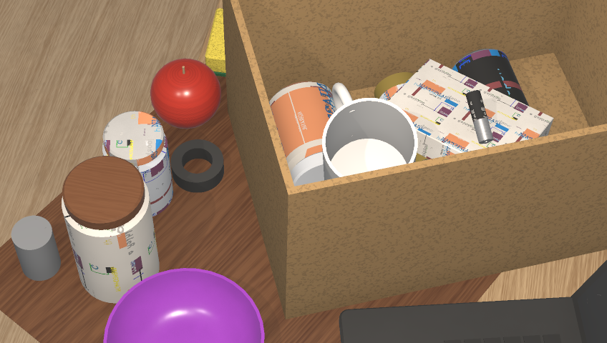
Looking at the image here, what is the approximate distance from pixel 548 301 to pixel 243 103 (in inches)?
13.88

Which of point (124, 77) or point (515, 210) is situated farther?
point (124, 77)

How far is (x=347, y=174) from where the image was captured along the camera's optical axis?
1191 mm

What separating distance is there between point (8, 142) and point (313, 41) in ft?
3.648

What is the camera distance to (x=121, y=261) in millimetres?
1117

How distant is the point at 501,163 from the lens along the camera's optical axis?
1043mm

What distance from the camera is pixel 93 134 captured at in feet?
7.319

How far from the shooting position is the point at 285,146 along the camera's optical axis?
1226 mm

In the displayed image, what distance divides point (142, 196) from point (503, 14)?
0.453 metres

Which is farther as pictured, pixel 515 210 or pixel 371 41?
pixel 371 41

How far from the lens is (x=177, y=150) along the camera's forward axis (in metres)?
1.267

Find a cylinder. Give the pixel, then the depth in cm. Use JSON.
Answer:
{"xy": [36, 248], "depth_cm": 115.1}

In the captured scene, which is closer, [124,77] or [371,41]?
[371,41]

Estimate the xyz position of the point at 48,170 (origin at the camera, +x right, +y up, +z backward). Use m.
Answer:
(-0.456, 0.002, -2.184)

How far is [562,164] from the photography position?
1.072m

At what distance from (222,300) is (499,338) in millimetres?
265

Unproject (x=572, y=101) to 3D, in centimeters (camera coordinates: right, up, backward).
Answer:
(29.3, 7.7, -133.6)

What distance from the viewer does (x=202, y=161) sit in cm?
128.3
